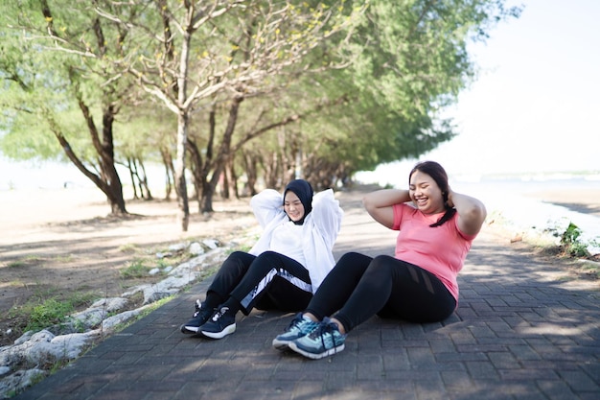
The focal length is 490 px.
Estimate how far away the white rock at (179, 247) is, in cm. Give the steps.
Edges: (167, 249), (188, 245)
Actual span ≈ 43.1 cm
Span in the image = √((188 - 167)² + (249 - 245)²) = 21 px
Depth = focal length · actual span / span in the image = 490 · 43.1 / 21 = 1005.7 cm
